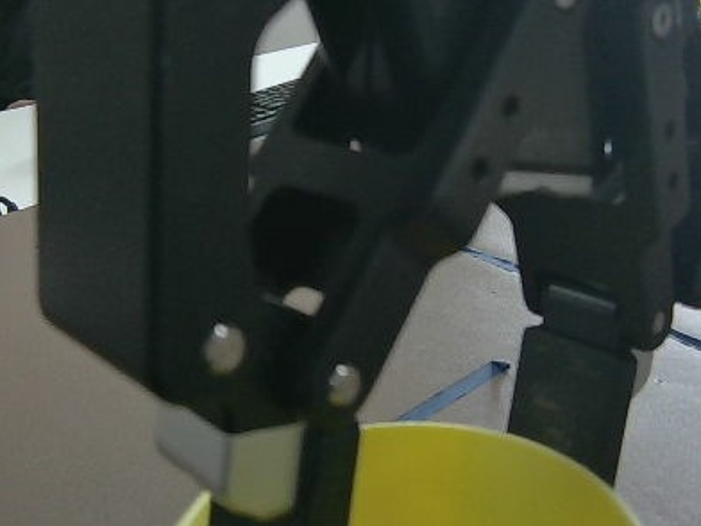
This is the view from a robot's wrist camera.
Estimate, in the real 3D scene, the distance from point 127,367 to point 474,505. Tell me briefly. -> Straight line: 8.3 cm.
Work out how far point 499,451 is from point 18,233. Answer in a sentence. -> I'd say 54.7 cm.
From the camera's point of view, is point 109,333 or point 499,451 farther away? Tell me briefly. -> Probably point 499,451.
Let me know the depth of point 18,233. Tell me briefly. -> 61.9 cm from the camera.
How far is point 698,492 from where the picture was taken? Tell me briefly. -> About 35.1 cm.
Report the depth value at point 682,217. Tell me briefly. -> 14.7 cm.
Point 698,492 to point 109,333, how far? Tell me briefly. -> Close to 32.1 cm.
